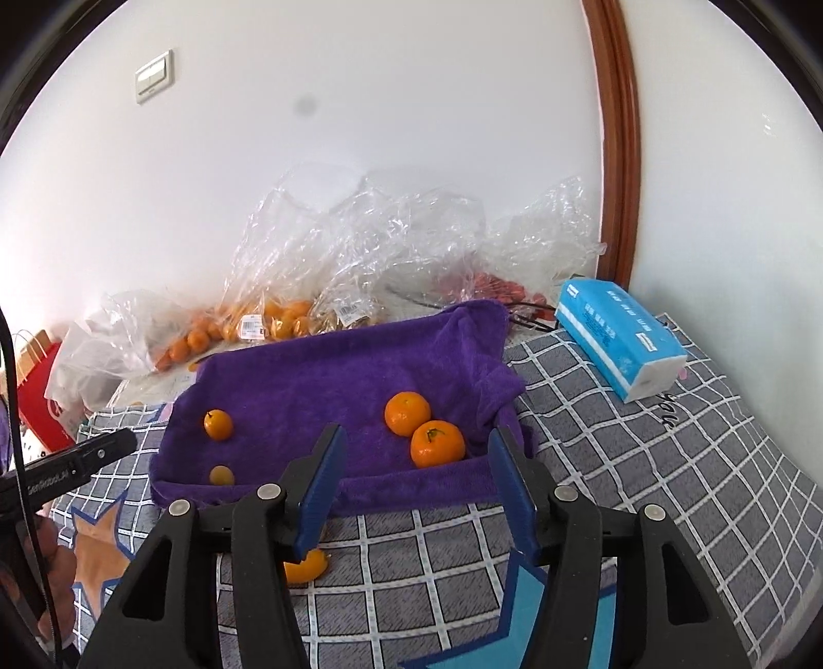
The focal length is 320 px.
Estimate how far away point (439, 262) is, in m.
0.36
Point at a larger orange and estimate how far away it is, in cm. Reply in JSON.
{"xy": [407, 412], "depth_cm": 26.2}
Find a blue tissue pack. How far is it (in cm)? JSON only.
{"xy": [632, 349], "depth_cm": 24.5}
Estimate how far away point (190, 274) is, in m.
0.46
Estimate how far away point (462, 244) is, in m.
0.34
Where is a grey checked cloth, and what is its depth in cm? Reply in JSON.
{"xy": [412, 584], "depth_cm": 17.0}
